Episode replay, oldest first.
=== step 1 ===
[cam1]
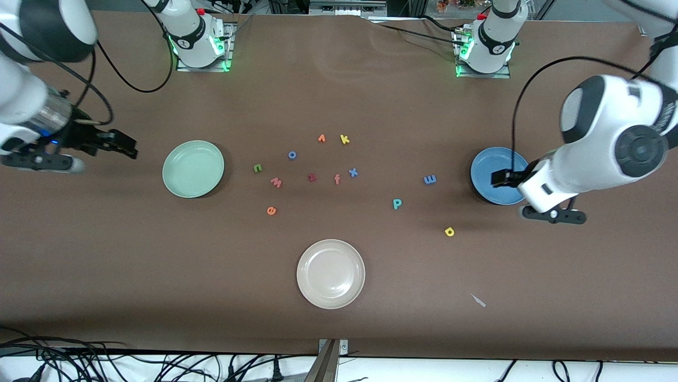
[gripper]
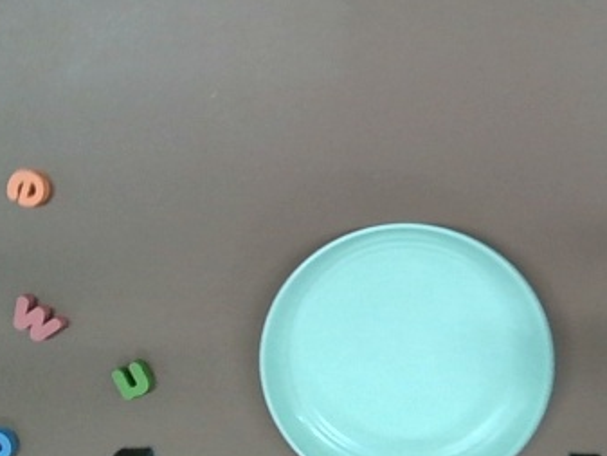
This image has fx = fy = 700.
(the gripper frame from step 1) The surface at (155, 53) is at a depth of 48.8 centimetres.
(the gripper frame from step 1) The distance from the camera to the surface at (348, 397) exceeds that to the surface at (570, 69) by 6.7 centimetres.
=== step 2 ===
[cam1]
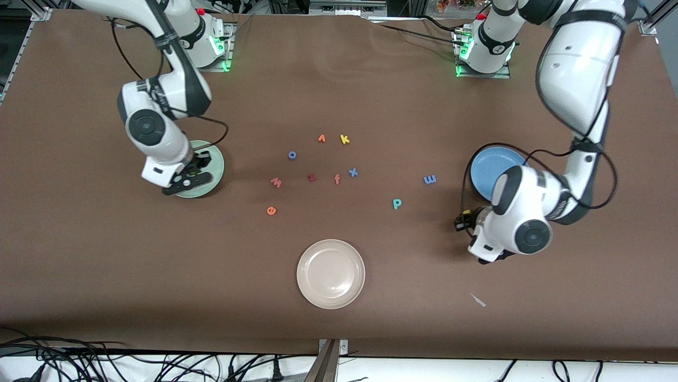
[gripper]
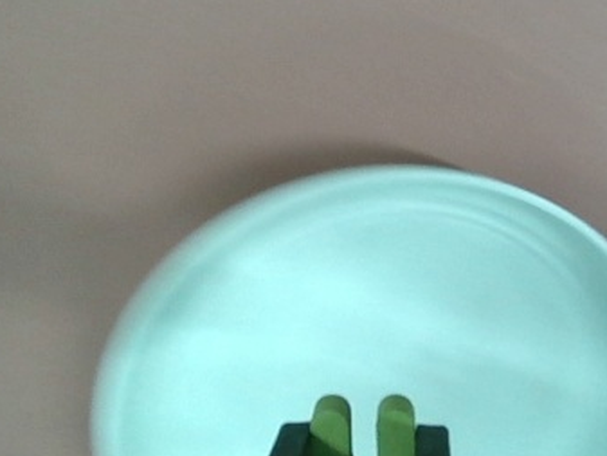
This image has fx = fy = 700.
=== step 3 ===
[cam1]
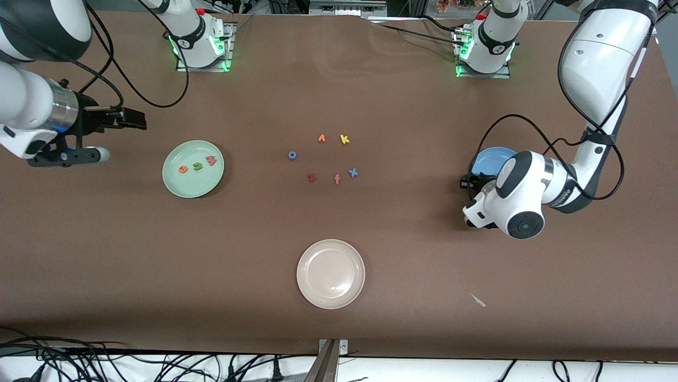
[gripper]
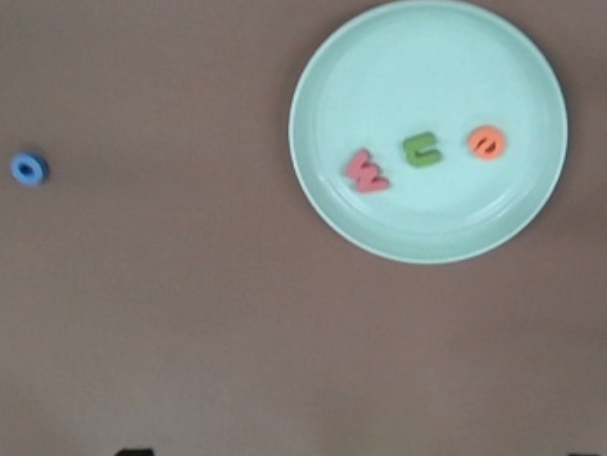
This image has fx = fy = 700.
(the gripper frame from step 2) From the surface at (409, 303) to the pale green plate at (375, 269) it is 1.8 centimetres.
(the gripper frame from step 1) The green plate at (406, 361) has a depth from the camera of 49.3 centimetres.
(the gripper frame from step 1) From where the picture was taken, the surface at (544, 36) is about 43.7 centimetres away.
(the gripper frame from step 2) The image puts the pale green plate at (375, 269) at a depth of 23.9 centimetres.
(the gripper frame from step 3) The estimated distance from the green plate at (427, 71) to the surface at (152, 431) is 44.0 centimetres.
